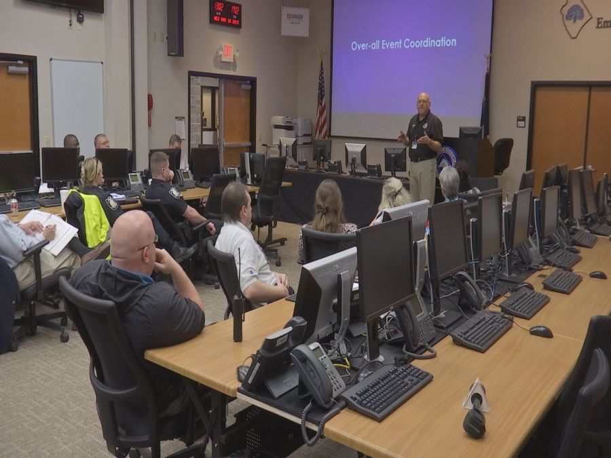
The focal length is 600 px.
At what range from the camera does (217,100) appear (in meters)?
10.4

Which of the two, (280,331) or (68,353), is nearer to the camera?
(280,331)

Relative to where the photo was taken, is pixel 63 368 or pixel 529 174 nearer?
pixel 63 368

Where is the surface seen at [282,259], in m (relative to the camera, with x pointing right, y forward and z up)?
(-0.27, 7.04, -0.36)

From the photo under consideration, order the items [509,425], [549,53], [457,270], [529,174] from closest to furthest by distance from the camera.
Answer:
[509,425], [457,270], [529,174], [549,53]

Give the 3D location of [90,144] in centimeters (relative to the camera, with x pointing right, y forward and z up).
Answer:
(-296, 826, 116)

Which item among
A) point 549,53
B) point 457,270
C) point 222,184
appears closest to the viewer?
point 457,270

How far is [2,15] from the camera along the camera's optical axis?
706 centimetres

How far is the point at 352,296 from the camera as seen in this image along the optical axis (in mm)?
2525

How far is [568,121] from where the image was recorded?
29.5 feet

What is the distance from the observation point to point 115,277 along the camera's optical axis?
2248 millimetres

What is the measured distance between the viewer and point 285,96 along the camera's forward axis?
11.6 meters

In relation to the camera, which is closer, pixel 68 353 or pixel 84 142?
pixel 68 353

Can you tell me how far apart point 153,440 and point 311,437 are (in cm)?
73

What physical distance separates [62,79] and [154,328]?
21.5 ft

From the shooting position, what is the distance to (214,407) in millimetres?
2293

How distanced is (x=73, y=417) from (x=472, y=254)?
2.38 m

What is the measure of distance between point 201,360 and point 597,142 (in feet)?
26.9

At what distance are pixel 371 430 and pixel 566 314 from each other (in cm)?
165

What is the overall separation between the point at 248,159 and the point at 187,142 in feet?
8.15

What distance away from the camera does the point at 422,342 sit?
8.31 feet

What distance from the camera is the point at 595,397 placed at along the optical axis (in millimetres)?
1545

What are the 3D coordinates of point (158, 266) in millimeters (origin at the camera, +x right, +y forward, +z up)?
(-633, 2578, -164)
